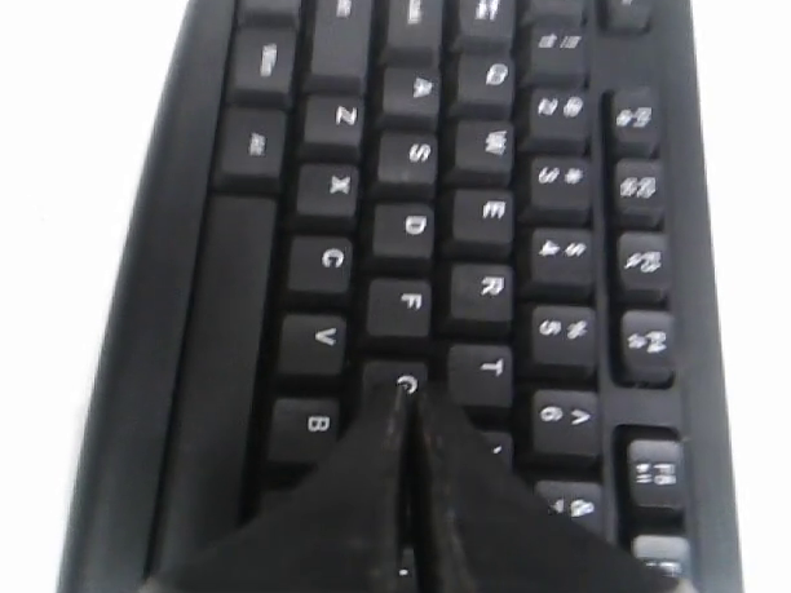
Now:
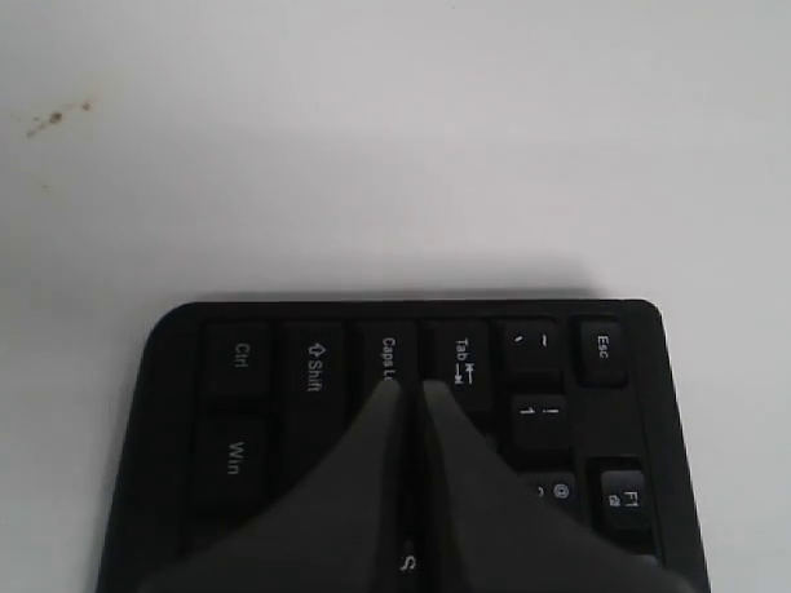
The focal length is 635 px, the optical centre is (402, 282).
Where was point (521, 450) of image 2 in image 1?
[535, 78]
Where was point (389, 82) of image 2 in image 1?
out of view
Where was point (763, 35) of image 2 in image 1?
out of view
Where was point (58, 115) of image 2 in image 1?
out of view
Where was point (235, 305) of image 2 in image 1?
out of view
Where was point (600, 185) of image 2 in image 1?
out of view
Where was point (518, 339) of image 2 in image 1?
out of view
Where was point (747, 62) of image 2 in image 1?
out of view
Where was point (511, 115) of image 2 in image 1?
out of view
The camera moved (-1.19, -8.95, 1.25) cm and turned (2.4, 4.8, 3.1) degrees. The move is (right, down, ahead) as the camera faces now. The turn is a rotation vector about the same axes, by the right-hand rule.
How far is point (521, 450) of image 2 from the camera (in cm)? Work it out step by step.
Match in image 1: (535, 78)
Lens distortion: small
With the camera's turn undone = (535, 78) rotated by (-2.4, -4.8, -3.1) degrees = (469, 104)
Shift in y = 104 − 450 = -346 px
Pixels from centre = 104 − 282 = -178 px
Depth = (focal length × move down − pixels from centre × move ahead) ÷ shift = (635 × (-8.95) − (-178) × 1.25) ÷ (-346) = (-5683.25 − (-222.5)) ÷ (-346) = -5460.75 ÷ (-346) = 15.8 cm
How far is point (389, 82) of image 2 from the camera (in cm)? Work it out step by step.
Match in image 1: out of view, so can't triangulate
Depth ≈ 22.0 cm
